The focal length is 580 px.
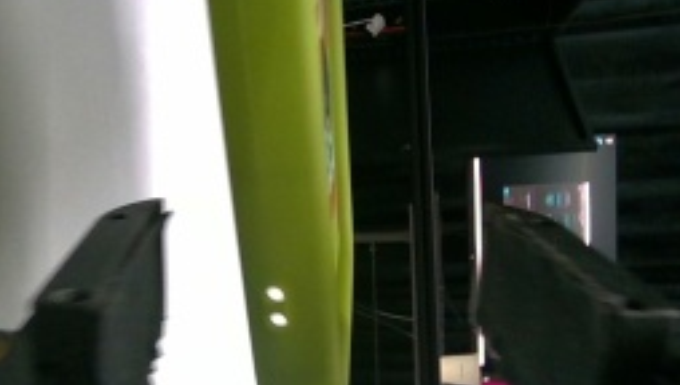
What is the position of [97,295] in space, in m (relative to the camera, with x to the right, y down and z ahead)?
(-0.029, 0.012, 0.067)

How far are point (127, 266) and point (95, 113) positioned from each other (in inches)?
4.96

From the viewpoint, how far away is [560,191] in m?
1.80

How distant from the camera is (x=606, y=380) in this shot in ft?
0.25

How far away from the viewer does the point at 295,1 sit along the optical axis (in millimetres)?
77

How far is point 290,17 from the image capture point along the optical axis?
0.08m

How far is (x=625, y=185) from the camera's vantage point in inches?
105.97

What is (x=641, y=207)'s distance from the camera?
2701 mm

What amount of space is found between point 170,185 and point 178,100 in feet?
0.13

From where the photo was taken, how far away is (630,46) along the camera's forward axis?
2.62 metres

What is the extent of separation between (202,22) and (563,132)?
158.2 cm

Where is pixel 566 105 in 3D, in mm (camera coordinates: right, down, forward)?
(630, -246, 1742)

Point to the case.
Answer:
(287, 145)

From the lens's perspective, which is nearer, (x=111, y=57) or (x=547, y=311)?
(x=547, y=311)

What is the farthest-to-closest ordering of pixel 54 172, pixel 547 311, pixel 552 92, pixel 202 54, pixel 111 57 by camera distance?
pixel 552 92
pixel 202 54
pixel 111 57
pixel 54 172
pixel 547 311

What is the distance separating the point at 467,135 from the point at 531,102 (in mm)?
207

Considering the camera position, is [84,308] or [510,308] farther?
[510,308]

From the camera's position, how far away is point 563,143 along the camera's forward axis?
1.70m
